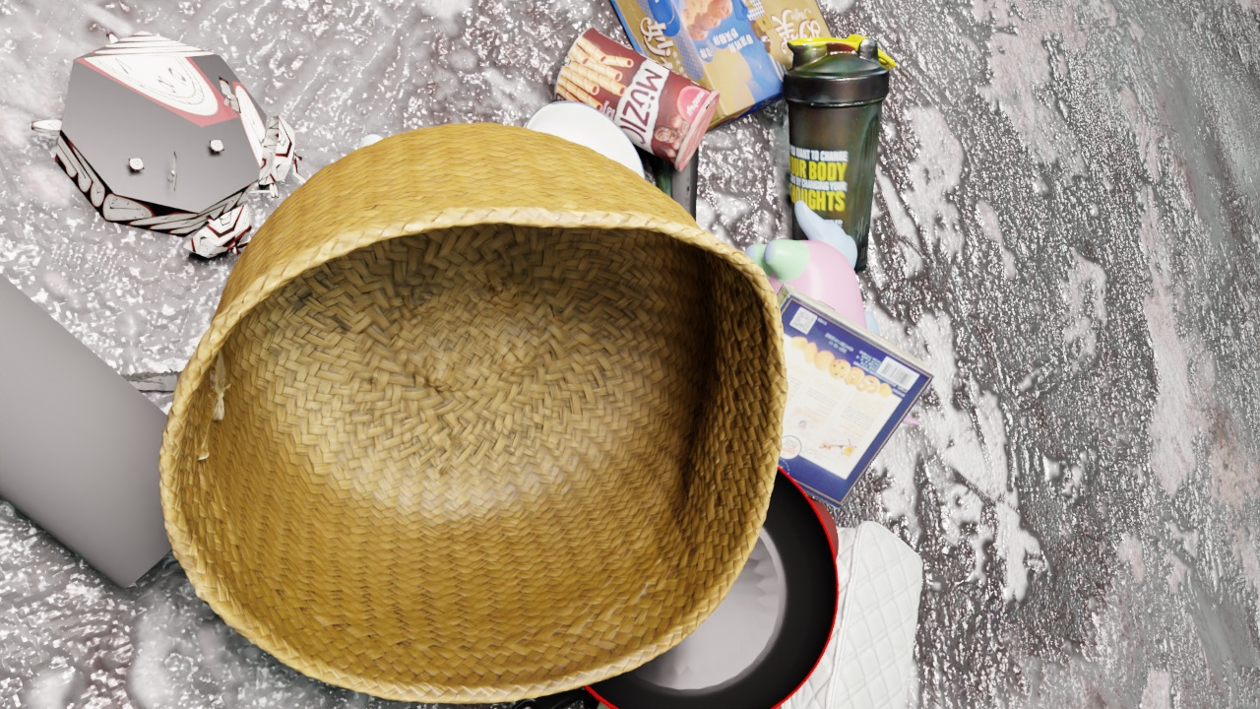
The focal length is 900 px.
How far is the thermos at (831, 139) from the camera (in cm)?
85.4
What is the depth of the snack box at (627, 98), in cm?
74.9
